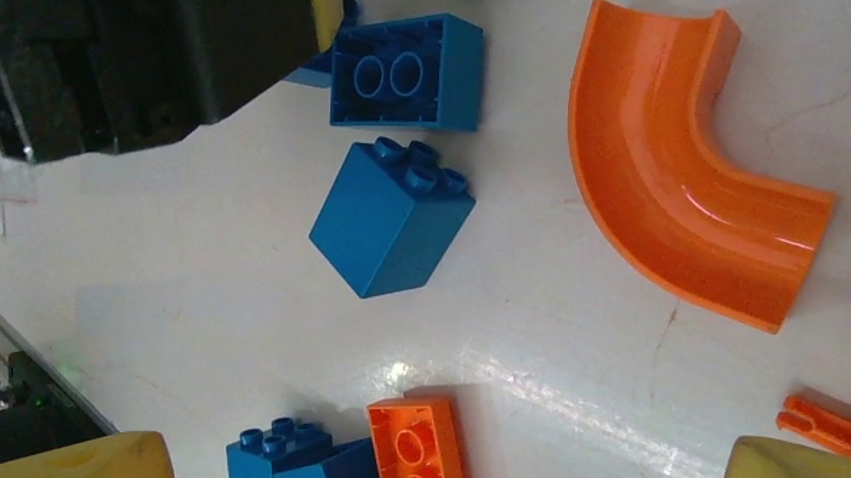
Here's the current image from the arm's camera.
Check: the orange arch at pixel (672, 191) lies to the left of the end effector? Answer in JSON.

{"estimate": false}

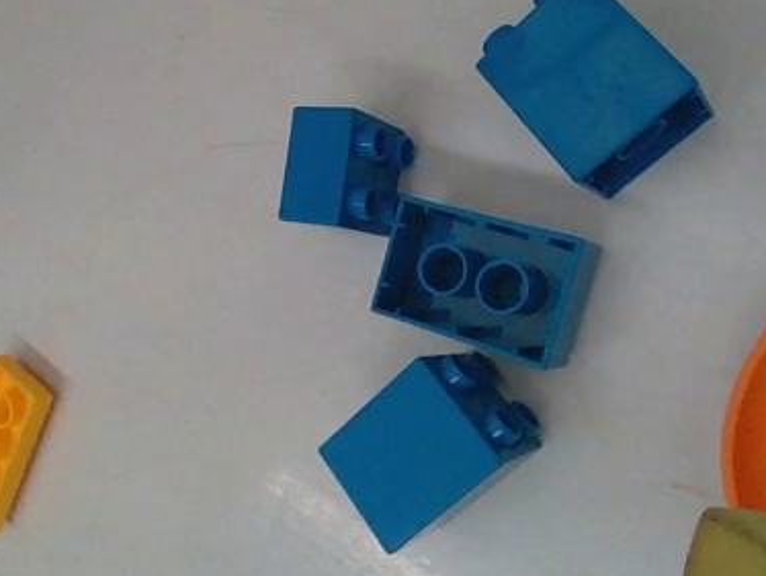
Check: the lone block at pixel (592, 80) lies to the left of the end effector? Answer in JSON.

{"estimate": false}

